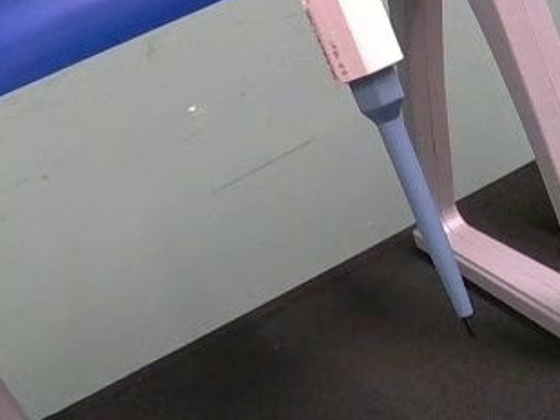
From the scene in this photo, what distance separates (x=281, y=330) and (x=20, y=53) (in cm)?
21.4

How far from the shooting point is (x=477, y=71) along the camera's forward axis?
2.529 feet

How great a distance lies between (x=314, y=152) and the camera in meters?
0.718

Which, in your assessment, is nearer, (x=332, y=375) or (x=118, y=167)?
(x=332, y=375)

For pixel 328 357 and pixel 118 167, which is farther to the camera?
pixel 118 167

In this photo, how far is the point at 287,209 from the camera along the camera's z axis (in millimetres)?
724

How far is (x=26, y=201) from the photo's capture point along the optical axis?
2.093 feet

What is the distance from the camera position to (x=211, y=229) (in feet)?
2.314

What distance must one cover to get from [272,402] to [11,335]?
404 mm

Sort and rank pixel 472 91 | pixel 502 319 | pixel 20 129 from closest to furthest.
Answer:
pixel 502 319, pixel 20 129, pixel 472 91

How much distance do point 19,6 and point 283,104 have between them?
45.1cm

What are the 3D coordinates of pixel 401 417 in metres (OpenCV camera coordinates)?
(0.051, 0.089, 0.316)

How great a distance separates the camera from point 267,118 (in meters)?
0.693

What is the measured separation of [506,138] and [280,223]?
0.269 m

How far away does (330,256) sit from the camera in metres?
0.752

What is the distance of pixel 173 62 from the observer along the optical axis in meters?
0.650

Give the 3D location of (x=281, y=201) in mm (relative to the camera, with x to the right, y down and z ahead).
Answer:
(0, -8, 720)

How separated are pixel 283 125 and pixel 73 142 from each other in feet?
0.657

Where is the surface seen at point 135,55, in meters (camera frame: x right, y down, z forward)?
(-0.130, -0.139, 0.638)

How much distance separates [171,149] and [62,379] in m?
0.255

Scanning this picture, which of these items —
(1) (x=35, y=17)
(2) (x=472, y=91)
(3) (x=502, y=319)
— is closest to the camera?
(1) (x=35, y=17)

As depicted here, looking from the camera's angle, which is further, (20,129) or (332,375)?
(20,129)

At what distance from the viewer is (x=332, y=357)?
1.207 ft
